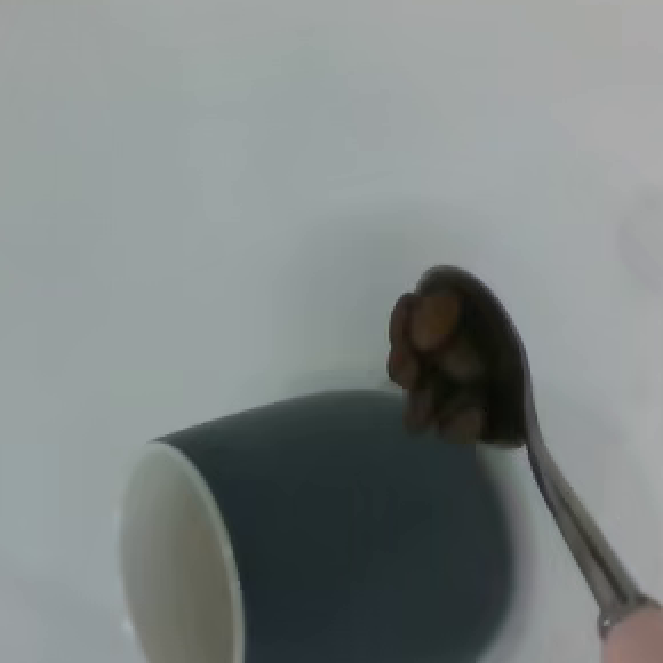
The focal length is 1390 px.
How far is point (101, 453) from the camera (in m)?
0.635
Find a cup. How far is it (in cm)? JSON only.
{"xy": [316, 561], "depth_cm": 34.8}
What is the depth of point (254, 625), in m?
0.342
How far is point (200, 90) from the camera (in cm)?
50.1
